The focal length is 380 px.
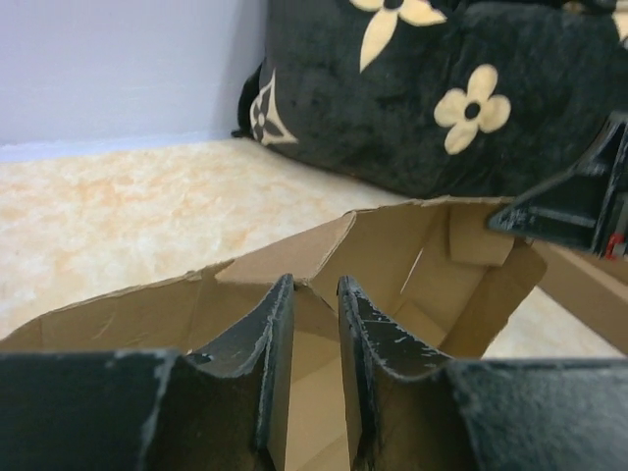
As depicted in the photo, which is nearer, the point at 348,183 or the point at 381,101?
the point at 381,101

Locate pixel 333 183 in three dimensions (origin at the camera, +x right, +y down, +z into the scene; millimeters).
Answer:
(24, -90, 665)

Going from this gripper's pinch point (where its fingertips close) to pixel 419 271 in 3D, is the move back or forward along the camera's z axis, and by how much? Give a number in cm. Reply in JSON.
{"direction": "forward", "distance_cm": 21.6}

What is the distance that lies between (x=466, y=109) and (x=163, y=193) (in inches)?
17.60

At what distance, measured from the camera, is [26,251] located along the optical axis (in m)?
0.421

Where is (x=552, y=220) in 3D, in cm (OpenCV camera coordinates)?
(18.4, -1.3, 29.9)

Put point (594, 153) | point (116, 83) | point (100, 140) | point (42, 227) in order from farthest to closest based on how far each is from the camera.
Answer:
point (100, 140), point (116, 83), point (42, 227), point (594, 153)

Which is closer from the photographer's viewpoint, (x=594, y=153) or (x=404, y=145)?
(x=594, y=153)

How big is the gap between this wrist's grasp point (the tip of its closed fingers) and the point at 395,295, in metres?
0.233

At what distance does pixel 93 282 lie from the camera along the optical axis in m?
0.411

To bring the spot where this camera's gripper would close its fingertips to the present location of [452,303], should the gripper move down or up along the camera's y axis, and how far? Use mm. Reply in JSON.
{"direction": "down", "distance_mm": 47}

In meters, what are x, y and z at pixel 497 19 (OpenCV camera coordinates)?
(0.249, -0.302, 0.528)

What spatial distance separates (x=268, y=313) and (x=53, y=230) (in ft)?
1.520

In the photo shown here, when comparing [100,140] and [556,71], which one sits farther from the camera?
[100,140]

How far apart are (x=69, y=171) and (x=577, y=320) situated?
2.465ft

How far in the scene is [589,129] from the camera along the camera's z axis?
52.4 cm

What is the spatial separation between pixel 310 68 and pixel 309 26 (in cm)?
5.8

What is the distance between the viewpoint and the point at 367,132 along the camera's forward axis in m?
0.570

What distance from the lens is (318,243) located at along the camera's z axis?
0.185 metres

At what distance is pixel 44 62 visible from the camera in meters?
0.505

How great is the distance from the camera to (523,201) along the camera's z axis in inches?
11.99

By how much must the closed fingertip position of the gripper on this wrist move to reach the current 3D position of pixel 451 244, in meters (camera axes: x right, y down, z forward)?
(0.120, -0.011, 0.200)

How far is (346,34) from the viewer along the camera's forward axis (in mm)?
534

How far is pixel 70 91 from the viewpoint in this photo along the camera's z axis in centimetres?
54.3

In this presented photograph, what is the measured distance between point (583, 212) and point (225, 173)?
19.25 inches

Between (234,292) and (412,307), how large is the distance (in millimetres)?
246

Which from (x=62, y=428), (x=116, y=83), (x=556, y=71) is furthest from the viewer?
(x=116, y=83)
